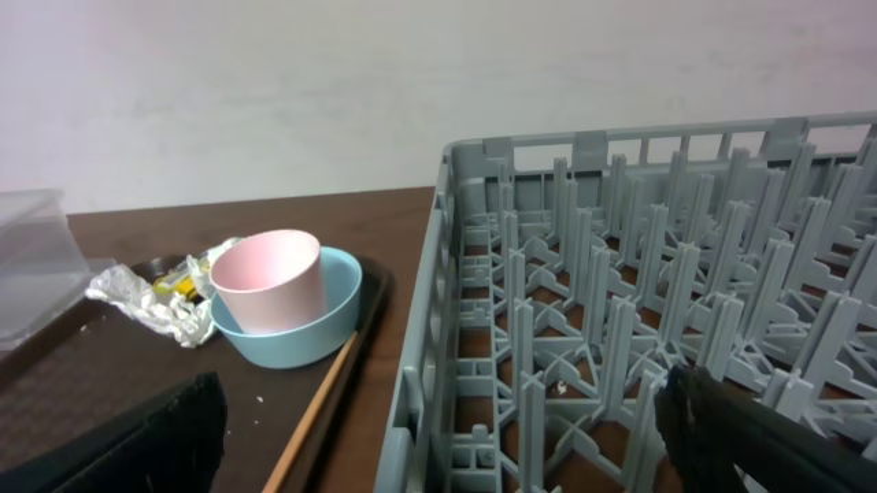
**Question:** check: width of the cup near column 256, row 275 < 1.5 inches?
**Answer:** nope

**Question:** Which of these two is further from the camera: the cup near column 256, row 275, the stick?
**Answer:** the cup

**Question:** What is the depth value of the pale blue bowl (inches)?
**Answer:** approx. 12.3 inches

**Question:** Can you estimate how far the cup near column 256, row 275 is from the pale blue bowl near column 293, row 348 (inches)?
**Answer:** approx. 2.6 inches

